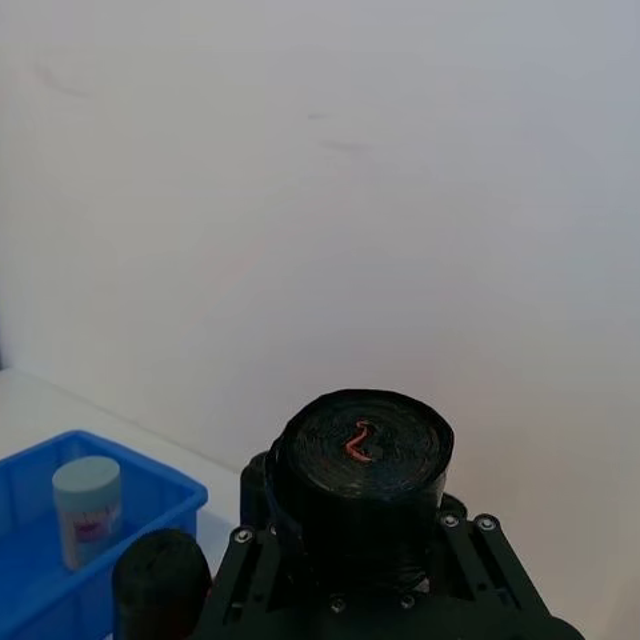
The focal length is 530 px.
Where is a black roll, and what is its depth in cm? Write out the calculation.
Pixel: (358, 463)
Edge pixels: (266, 472), (437, 507)
Apparent size = sqrt((437 - 266)^2 + (507 - 472)^2) = 175 px
Actual size ≈ 4.4 cm
Distance from the camera = focal length * actual size / apparent size = 530 * 4.4 / 175 = 13.3 cm
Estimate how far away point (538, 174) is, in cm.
34.5
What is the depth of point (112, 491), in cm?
41.0
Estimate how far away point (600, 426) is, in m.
0.360
